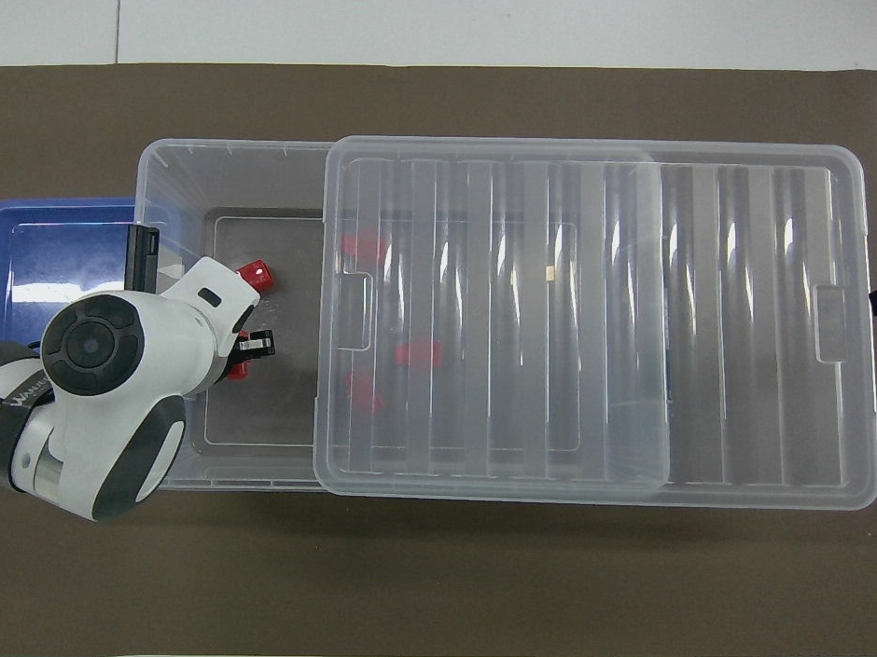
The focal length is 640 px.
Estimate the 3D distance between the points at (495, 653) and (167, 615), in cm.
42.1
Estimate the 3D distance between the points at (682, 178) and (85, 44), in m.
0.817
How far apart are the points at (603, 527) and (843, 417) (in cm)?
30.4
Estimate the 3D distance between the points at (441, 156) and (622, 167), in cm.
20.1
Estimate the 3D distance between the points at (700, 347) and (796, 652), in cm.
45.4
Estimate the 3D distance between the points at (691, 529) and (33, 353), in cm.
78.4
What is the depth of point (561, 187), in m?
0.694
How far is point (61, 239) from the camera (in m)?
0.875
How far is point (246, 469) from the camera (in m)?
0.840
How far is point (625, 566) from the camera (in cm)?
81.9
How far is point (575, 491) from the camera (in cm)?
65.5
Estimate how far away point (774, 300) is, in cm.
67.4
